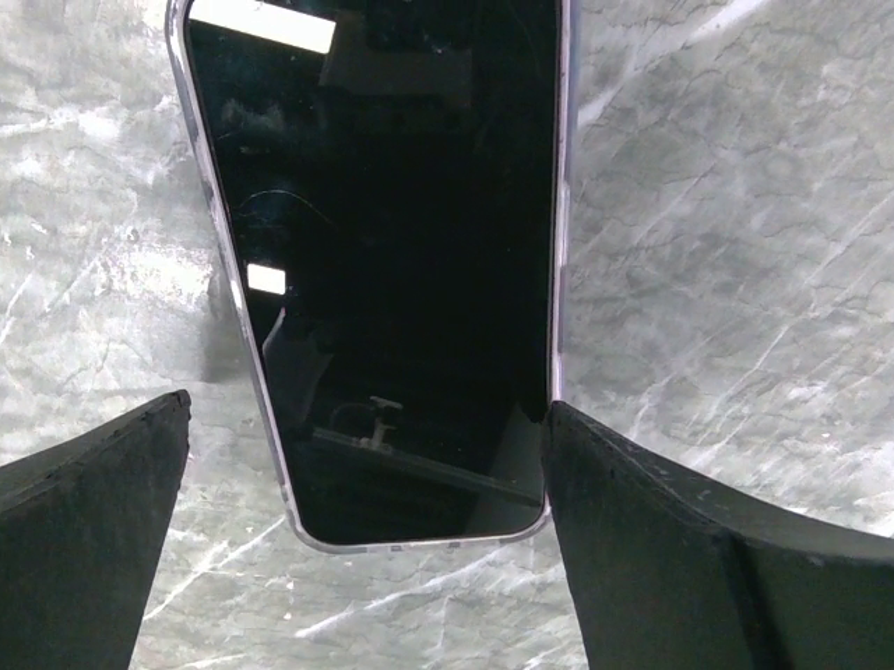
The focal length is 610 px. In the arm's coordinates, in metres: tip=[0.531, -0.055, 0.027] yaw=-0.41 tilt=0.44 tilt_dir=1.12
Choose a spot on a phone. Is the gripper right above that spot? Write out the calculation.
Phone: at (376, 108)
Where the gripper would land: (365, 404)
Gap right in the image ≈ 0.002 m
Gap up in the image ≈ 0.070 m
Image right, in the arm's axes = (cos(yaw), sin(yaw)) = (cos(-0.41), sin(-0.41)) = (0.917, -0.399)
Image up, in the arm's axes = (-sin(yaw), cos(yaw)) = (0.399, 0.917)
Move = gap right × image right + gap up × image up = 0.002 × (0.917, -0.399) + 0.070 × (0.399, 0.917) = (0.030, 0.063) m
New position = tip + move = (0.531, -0.055) + (0.030, 0.063) = (0.561, 0.008) m
Length of the move = √(0.030² + 0.063²) = 0.070 m
Lined up (within 0.02 m)? 0.070 ≥ 0.02, so no
